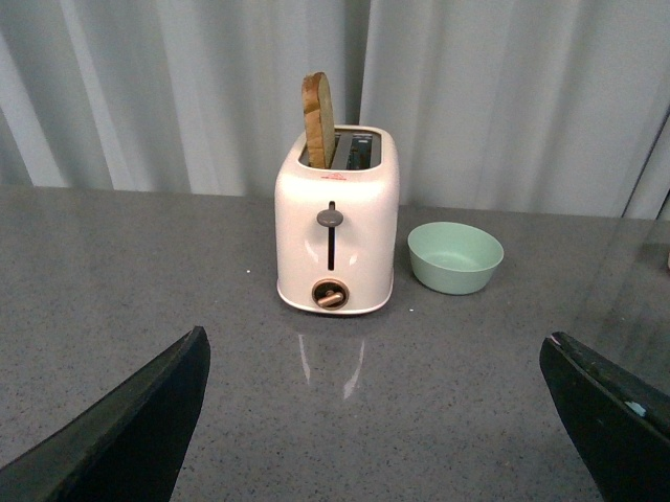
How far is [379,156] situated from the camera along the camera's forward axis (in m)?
0.465

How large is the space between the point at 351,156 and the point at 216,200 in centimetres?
33.8

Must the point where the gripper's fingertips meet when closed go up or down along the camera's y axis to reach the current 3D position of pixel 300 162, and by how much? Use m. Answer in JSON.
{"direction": "up", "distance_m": 0.122}

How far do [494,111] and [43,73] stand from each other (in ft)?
2.358

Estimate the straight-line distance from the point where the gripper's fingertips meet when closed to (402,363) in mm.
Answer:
332

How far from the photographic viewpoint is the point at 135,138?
0.714 metres

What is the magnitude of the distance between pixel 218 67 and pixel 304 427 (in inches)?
21.31

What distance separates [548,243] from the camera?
636 millimetres

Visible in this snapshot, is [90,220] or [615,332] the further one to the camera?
[90,220]

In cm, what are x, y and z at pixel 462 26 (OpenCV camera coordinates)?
(17.8, -32.1, 57.7)

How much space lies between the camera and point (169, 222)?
673 millimetres

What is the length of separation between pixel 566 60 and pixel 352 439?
595 mm

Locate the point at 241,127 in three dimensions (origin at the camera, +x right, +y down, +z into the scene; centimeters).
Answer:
(-15.6, -21.8, 69.8)

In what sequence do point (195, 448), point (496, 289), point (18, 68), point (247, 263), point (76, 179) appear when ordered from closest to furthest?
point (195, 448)
point (496, 289)
point (247, 263)
point (18, 68)
point (76, 179)

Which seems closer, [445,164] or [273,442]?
[273,442]

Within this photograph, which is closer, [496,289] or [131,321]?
[131,321]

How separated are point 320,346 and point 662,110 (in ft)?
2.019

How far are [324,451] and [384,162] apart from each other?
284 mm

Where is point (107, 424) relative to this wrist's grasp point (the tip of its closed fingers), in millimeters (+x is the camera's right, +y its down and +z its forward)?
(-46, 6, -34)

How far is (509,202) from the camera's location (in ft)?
2.383

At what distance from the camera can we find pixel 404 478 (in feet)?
1.039

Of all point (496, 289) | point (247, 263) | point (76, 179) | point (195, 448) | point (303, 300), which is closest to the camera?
point (195, 448)

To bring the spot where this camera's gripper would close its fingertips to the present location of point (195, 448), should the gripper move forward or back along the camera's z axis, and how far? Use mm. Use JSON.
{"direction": "forward", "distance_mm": 233}

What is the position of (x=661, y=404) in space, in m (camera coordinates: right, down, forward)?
(0.057, 0.026, 0.072)

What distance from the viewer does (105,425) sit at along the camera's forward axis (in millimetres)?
67

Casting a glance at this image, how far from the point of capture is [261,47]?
63.0 cm

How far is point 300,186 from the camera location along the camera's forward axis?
39.6cm
